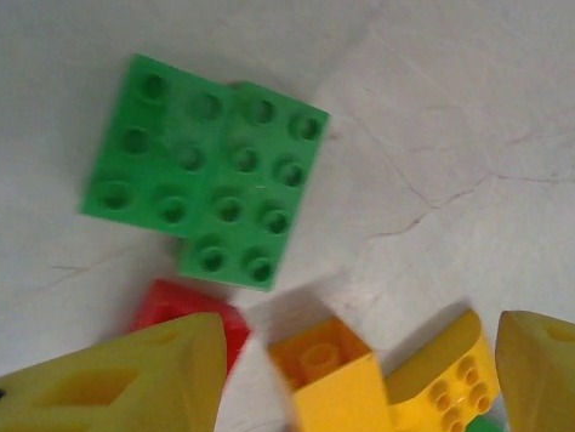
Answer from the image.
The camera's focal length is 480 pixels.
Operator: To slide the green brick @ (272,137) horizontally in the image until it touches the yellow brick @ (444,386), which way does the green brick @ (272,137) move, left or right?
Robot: right
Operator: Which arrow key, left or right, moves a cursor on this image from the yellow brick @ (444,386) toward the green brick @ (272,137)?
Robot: left
